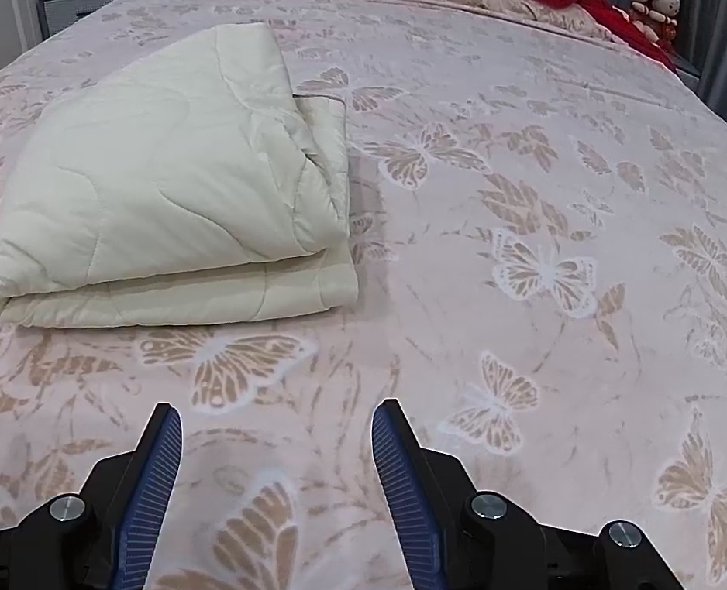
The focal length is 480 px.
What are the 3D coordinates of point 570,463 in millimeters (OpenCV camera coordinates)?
(139, 108, 282)

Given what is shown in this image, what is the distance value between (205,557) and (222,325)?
0.162 metres

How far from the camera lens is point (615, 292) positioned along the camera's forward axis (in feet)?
1.342

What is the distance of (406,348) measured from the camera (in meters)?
0.333

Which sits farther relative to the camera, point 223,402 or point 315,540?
point 223,402

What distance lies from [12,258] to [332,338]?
0.225 meters

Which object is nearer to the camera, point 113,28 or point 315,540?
point 315,540

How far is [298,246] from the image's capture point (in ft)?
0.967

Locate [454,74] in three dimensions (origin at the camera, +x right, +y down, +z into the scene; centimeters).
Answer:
(16.7, -37.0, 75.1)

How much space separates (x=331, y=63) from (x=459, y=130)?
268 mm

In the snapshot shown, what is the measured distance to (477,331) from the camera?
13.87 inches

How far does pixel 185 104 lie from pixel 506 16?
1276 millimetres

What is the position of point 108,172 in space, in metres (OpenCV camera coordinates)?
(-0.160, -0.080, 0.268)

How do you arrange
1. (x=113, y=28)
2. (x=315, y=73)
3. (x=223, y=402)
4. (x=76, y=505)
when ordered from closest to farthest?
1. (x=76, y=505)
2. (x=223, y=402)
3. (x=315, y=73)
4. (x=113, y=28)

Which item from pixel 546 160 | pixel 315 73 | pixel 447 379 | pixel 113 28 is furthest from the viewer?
pixel 113 28

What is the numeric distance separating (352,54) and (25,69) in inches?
23.89

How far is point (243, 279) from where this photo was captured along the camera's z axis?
1.007 feet

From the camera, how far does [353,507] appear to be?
0.248m

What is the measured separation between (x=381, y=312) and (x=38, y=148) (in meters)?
0.291

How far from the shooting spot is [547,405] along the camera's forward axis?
312mm

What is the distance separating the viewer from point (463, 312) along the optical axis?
0.364m

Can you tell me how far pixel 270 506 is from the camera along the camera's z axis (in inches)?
9.48

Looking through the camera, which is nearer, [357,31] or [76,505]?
[76,505]
